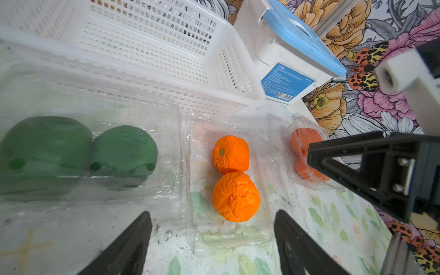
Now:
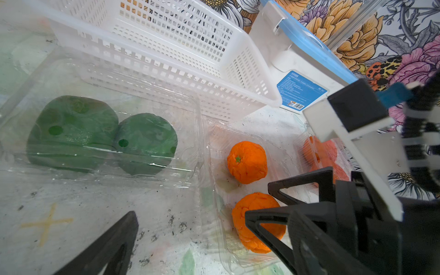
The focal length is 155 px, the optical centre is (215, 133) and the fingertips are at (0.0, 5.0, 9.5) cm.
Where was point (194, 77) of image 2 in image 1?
[171, 85]
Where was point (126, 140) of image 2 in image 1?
[99, 163]
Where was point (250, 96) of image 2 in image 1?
[232, 99]
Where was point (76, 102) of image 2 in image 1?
[42, 127]
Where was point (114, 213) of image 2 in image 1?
[97, 230]
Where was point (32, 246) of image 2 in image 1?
[13, 274]
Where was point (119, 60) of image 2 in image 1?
[88, 72]
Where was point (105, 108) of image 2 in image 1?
[75, 126]
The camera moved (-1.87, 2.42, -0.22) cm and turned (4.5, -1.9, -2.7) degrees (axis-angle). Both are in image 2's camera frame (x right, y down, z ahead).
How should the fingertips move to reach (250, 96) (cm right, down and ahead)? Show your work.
Match in image 1: (232, 99)
Lens distortion: small
Without the rotation = (232, 99) rotated by (-4.5, 1.9, 2.7) degrees = (238, 112)
Disparity in y = 112 - 96 = 16 px
Pixels from centre = 112 - 133 = -21 px
Depth = (focal length * move down - pixels from centre * move ahead) / disparity = (155 * 2.42 - (-21) * (-0.22)) / 16 = (375.1 - 4.62) / 16 = 370.48 / 16 = 23.2 cm
Right of the camera ~ 5.2 cm
Down from the camera ~ -5.1 cm
From the fingertips = (right, down, depth) - fingertips = (5.2, -5.1, 23.2) - (0.0, 5.0, 9.5) = (5.2, -10.1, 13.7) cm
Would the fingertips close on that exact spot? no
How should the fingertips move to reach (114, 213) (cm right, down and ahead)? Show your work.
Match in image 1: (97, 230)
Lens distortion: small
Without the rotation = (97, 230) rotated by (-4.5, 1.9, 2.7) degrees = (94, 239)
Disparity in y = 239 - 213 = 26 px
Pixels from centre = 239 - 133 = 106 px
Depth = (focal length * move down - pixels from centre * move ahead) / disparity = (155 * 2.42 - 106 * (-0.22)) / 26 = (375.1 - (-23.32)) / 26 = 398.42 / 26 = 15.3 cm
Right of the camera ~ -10.0 cm
Down from the camera ~ 7.4 cm
From the fingertips = (right, down, depth) - fingertips = (-10.0, 7.4, 15.3) - (0.0, 5.0, 9.5) = (-10.0, 2.4, 5.8) cm
Would the fingertips close on that exact spot? no
